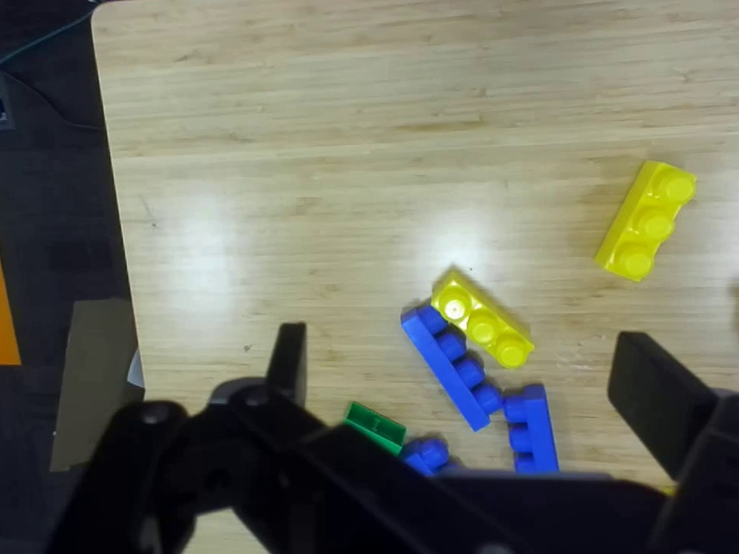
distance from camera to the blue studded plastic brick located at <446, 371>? 512 millimeters
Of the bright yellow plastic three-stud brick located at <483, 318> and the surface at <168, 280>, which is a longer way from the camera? the surface at <168, 280>
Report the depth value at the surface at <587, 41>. 474 millimeters
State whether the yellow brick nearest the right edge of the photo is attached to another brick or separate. Separate
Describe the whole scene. Several plastic toy bricks in yellow, blue and green lie scattered on a light wooden table, seen from above. Black gripper parts cover much of the lower part of the view, and a dark floor is visible to the left of the table.
